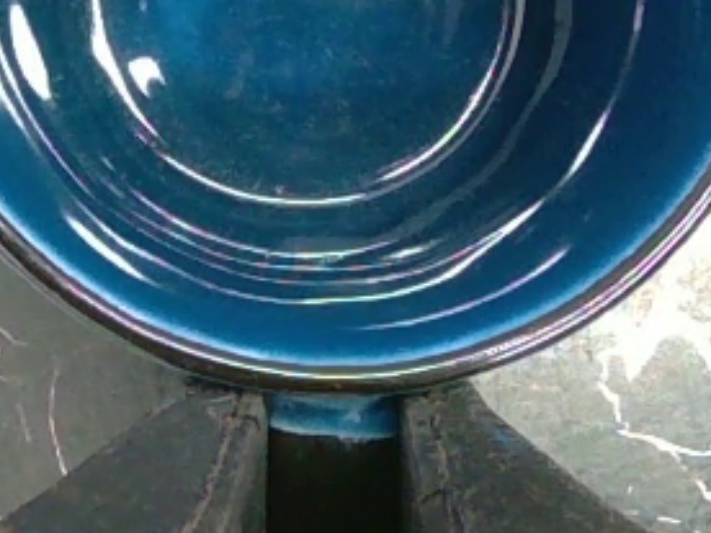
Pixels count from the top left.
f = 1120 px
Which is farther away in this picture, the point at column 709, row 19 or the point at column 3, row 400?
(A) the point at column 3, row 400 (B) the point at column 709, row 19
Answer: (A) the point at column 3, row 400
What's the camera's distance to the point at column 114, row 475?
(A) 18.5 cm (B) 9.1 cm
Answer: (B) 9.1 cm
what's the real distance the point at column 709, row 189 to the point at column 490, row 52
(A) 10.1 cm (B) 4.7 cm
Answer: (B) 4.7 cm
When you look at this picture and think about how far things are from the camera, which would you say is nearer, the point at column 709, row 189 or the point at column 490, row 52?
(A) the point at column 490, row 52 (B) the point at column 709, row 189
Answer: (B) the point at column 709, row 189
